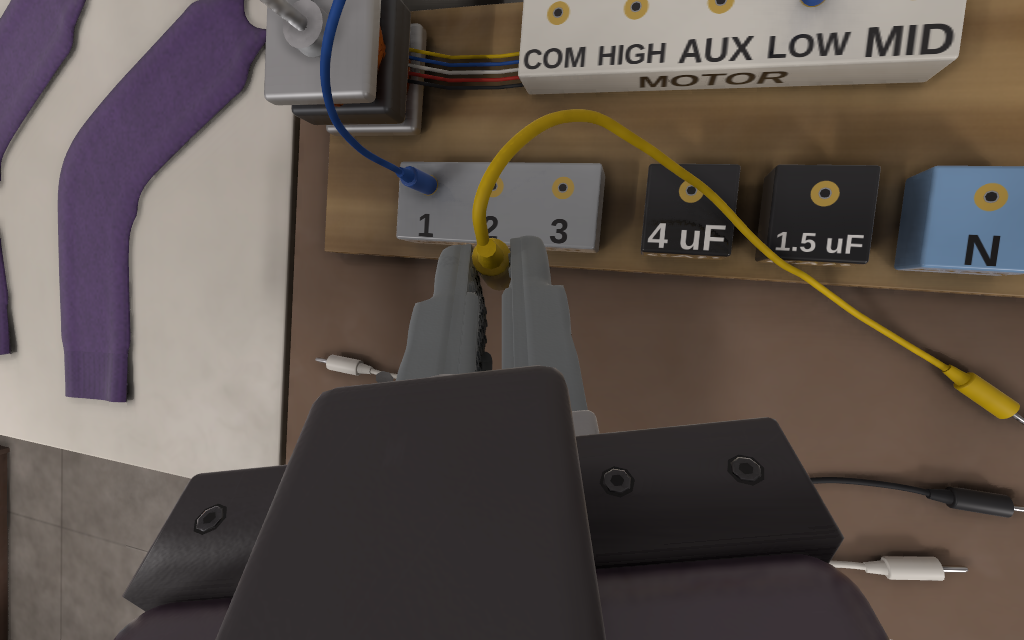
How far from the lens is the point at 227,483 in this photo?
3.00 inches

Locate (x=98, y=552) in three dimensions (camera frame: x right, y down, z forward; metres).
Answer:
(-1.392, 0.783, 1.591)

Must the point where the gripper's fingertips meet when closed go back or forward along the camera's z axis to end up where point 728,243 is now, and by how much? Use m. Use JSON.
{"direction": "forward", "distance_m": 0.100}

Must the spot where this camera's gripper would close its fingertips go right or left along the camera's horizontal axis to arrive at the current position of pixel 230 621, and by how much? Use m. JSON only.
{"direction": "left", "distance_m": 0.018}

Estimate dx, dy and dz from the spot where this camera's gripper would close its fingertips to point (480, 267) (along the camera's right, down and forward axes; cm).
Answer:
(-0.5, -0.1, -1.5)

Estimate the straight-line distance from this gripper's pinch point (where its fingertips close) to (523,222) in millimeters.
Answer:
137

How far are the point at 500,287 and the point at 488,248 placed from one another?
31mm

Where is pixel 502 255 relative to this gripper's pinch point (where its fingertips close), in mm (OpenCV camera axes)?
(2, -5, -16)

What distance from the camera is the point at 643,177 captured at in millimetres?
294

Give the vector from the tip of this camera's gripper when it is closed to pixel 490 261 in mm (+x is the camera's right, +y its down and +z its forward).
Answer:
(-1, -2, -21)

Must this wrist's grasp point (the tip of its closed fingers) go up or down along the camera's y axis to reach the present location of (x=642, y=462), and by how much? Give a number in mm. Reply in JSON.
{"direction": "down", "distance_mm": 35}

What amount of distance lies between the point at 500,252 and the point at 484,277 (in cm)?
1.3

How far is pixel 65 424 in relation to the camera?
0.462 meters

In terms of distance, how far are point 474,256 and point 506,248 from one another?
10 mm

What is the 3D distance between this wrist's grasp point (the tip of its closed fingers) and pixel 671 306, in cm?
18.5

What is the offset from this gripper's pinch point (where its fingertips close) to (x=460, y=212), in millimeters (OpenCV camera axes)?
(-28, -53, 140)

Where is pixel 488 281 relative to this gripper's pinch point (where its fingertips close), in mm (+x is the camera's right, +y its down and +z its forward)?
(-3, 2, -4)

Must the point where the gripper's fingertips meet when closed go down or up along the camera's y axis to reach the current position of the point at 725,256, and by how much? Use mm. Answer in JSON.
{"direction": "up", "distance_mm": 20}

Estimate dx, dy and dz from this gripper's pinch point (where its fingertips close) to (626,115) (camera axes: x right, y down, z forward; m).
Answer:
(0.076, -0.113, 0.137)

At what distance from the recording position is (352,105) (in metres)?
0.292
